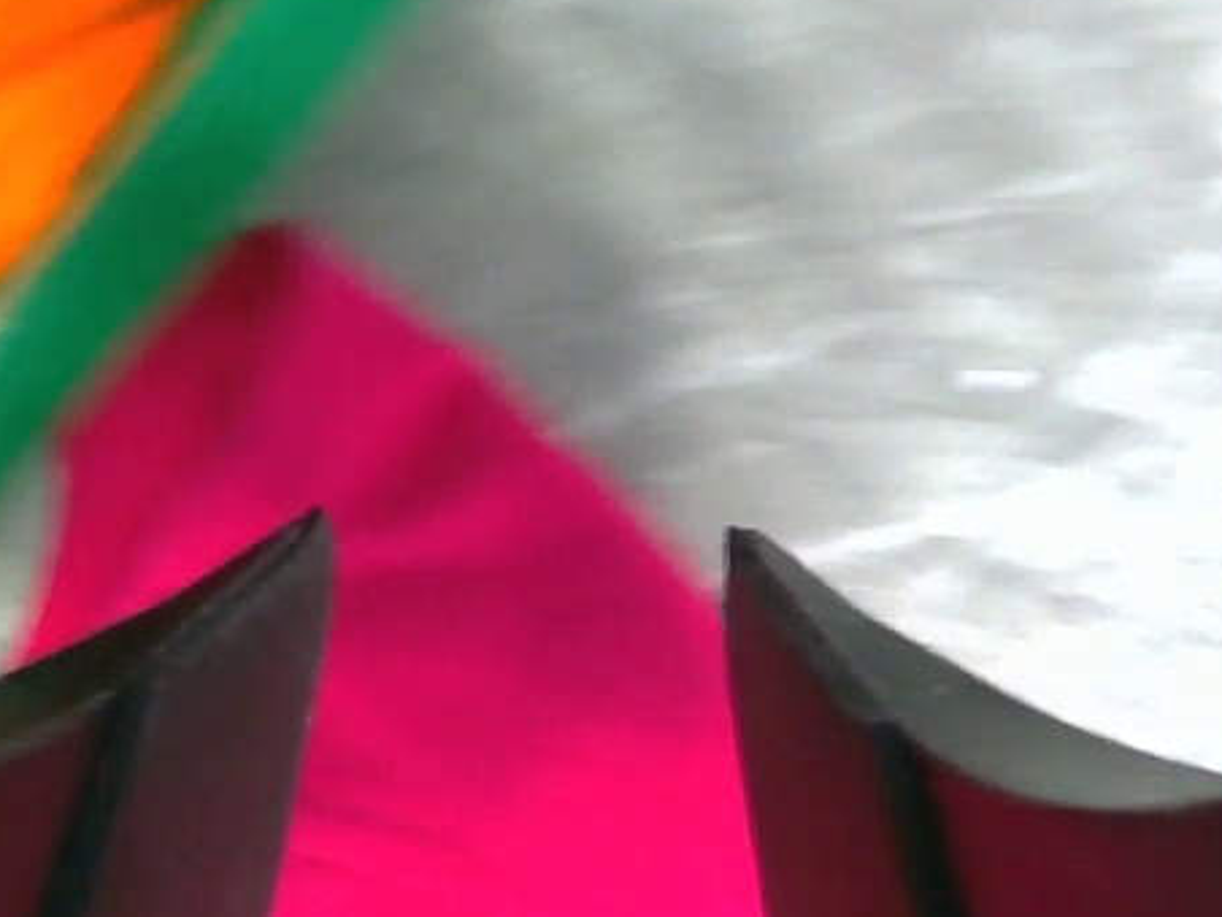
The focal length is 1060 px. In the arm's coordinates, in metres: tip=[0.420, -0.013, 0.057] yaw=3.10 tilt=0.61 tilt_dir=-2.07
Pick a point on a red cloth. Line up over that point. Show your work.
Red cloth: at (520, 875)
Where the gripper would land: (470, 452)
Gap right in the picture ≈ 0.009 m
Gap up in the picture ≈ -0.099 m
Picture right, in the arm's axes = (cos(yaw), sin(yaw)) = (cos(3.10), sin(3.10)) = (-0.999, 0.042)
Picture up, in the arm's axes = (-sin(yaw), cos(yaw)) = (-0.042, -0.999)
Move = gap right * picture right + gap up * picture up = 0.009 * (-0.999, 0.042) + (-0.099) * (-0.042, -0.999) = (-0.005, 0.099) m
New position = tip + move = (0.420, -0.013) + (-0.005, 0.099) = (0.415, 0.086) m
Distance to move = sqrt((-0.005)^2 + 0.099^2) = 0.099 m
Lined up before the move (within 0.02 m)? 0.099 >= 0.02, so no
